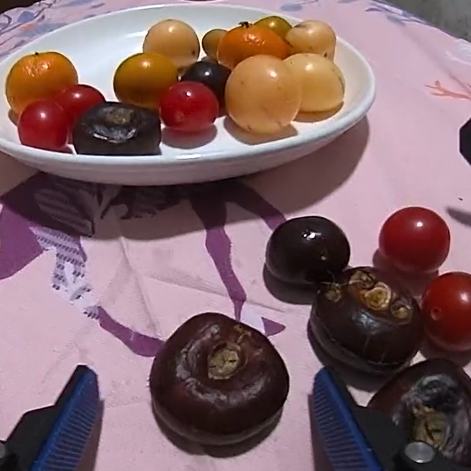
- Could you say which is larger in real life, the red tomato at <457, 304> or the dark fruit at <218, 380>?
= dark fruit
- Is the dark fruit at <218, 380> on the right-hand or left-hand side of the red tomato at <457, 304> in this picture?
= left
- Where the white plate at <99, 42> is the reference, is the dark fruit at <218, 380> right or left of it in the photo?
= right
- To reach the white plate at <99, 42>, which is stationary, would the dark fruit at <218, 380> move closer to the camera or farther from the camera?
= farther
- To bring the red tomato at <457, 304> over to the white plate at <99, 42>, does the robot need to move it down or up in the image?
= up
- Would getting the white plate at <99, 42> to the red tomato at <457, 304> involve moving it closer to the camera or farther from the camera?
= closer
